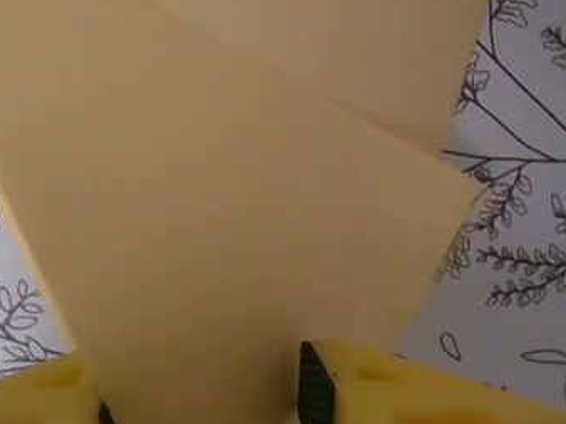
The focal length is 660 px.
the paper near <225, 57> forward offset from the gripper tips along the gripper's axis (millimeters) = 33
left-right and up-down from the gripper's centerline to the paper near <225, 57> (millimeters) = right 1, up 36
